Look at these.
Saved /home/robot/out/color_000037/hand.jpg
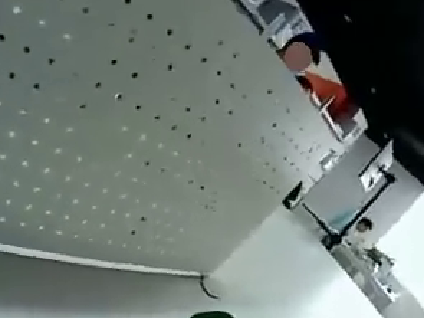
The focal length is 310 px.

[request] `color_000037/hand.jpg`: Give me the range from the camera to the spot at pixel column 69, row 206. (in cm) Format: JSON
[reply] {"estimate_cm": 32.1}
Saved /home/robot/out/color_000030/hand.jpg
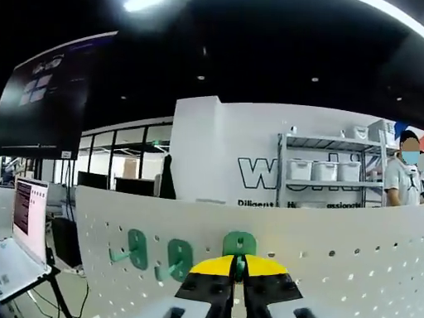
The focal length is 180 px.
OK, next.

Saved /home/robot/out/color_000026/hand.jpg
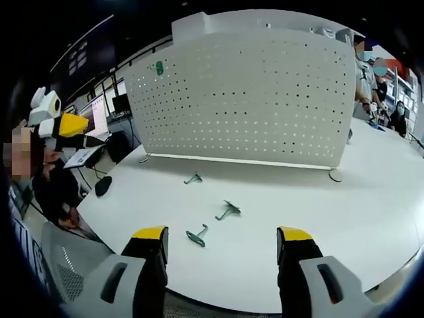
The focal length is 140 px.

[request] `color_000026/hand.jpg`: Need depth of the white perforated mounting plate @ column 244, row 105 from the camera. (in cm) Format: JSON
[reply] {"estimate_cm": 32.0}
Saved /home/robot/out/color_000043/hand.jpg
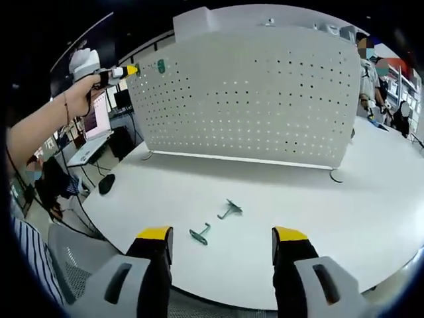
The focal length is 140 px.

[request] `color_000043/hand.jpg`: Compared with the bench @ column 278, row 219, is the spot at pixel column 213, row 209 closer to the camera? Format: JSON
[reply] {"estimate": false}
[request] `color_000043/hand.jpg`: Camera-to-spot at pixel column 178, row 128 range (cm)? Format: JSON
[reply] {"estimate_cm": 42.9}
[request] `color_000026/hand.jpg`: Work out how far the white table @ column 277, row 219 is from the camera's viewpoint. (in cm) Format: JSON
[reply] {"estimate_cm": 24.7}
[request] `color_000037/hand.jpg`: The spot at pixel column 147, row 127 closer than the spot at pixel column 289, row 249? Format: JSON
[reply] {"estimate": true}
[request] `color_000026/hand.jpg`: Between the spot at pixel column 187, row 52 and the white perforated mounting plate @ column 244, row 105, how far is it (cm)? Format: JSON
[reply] {"estimate_cm": 20.8}
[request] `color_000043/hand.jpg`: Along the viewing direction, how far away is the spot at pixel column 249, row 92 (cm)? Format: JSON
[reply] {"estimate_cm": 29.6}
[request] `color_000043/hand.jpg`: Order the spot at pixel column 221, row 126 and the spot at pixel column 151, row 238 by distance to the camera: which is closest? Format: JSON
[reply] {"estimate": "spot at pixel column 151, row 238"}
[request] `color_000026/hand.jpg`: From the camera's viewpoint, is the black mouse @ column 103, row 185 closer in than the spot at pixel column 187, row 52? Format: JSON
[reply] {"estimate": false}
